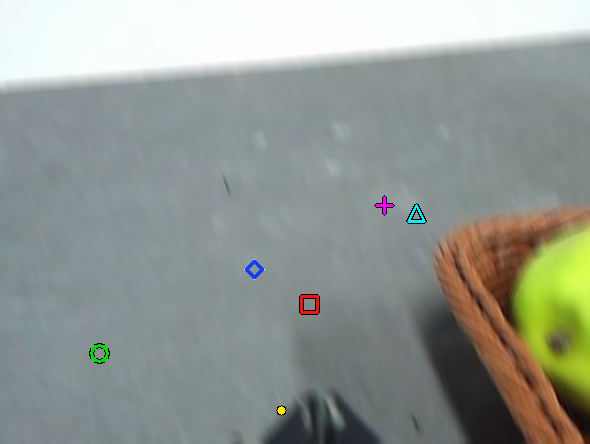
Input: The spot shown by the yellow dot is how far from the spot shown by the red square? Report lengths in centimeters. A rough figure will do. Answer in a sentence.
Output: The segment joining the spot shown by the red square and the spot shown by the yellow dot has a length of 8 centimetres.
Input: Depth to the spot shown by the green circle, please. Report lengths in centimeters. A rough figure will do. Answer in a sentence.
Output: In this image, the depth of the spot shown by the green circle is roughly 36 centimetres.
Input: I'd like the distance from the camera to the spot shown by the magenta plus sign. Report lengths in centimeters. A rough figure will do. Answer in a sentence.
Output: The depth at the spot shown by the magenta plus sign is 47 centimetres.
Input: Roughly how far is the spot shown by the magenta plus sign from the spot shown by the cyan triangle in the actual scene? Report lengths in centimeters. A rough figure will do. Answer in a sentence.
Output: The direct distance between the spot shown by the magenta plus sign and the spot shown by the cyan triangle works out to 2 centimetres.
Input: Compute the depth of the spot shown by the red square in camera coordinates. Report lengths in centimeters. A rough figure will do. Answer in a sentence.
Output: The depth of the spot shown by the red square is 38 centimetres.
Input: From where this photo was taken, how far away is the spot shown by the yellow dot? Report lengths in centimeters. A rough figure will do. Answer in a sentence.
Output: The depth of the spot shown by the yellow dot is 31 centimetres.
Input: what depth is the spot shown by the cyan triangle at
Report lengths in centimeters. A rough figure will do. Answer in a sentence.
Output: The spot shown by the cyan triangle is at a depth of 46 centimetres.
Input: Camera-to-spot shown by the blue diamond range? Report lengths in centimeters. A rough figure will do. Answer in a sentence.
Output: In camera coordinates, the spot shown by the blue diamond has a depth of 41 centimetres.
